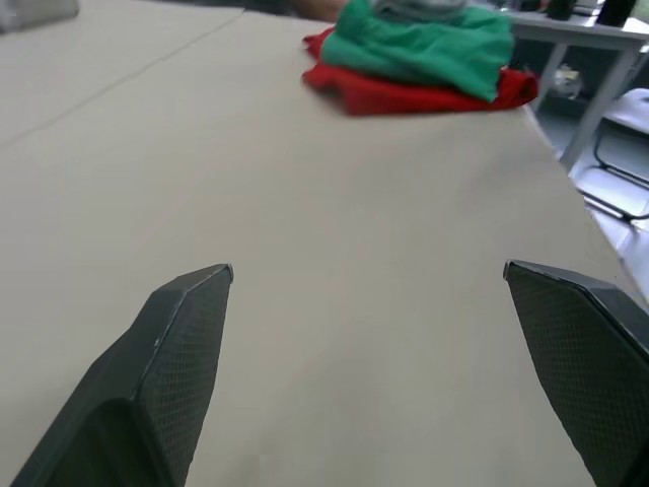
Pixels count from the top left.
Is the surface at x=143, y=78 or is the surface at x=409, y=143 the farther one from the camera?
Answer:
surface at x=143, y=78
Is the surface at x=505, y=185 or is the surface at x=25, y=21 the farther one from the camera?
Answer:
surface at x=25, y=21
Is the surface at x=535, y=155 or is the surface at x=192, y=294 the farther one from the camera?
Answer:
surface at x=535, y=155
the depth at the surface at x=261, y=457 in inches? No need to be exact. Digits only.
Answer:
4
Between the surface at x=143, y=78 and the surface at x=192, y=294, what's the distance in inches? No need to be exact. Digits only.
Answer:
15
